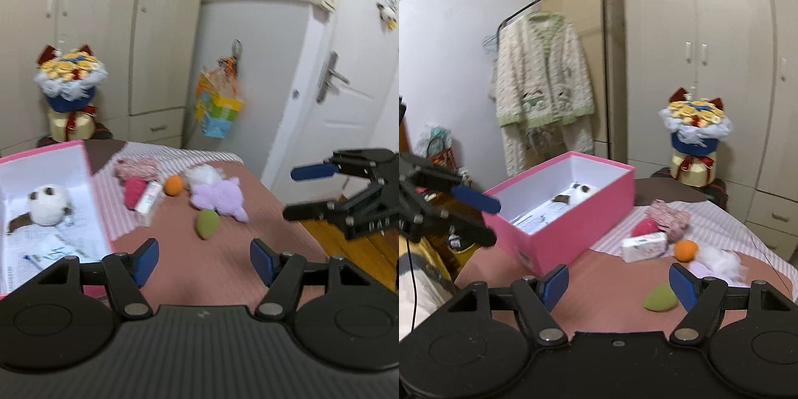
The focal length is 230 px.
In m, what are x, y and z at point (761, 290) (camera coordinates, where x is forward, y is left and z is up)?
(0.067, -0.063, -0.035)

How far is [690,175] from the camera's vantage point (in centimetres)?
86.5

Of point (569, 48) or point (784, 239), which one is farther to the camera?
point (569, 48)

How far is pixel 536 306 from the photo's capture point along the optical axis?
2.81 inches

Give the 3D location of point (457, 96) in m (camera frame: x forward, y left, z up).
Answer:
(1.240, 0.973, 0.713)

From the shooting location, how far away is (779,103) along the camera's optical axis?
67.4 cm

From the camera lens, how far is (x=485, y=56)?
125.6 cm

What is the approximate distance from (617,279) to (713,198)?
66.2 centimetres

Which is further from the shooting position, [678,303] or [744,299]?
[678,303]

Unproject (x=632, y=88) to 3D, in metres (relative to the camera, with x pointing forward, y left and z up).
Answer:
(1.050, -0.161, 0.563)

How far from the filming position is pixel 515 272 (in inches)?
15.54

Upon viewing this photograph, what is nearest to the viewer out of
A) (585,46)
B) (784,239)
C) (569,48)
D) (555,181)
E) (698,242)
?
(698,242)

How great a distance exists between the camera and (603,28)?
753mm

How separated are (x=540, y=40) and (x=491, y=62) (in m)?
0.62

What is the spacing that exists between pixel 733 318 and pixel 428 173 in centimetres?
44.3

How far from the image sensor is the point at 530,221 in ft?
1.72

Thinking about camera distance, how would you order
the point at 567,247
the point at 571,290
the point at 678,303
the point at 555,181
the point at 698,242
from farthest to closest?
the point at 555,181
the point at 698,242
the point at 567,247
the point at 571,290
the point at 678,303

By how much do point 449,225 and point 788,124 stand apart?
1.11 metres

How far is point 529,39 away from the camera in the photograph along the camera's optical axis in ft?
2.99

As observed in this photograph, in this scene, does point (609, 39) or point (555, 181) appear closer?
point (555, 181)

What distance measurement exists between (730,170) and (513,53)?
1.19 metres

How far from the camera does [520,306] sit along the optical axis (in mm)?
71

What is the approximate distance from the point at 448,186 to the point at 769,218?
4.074 ft
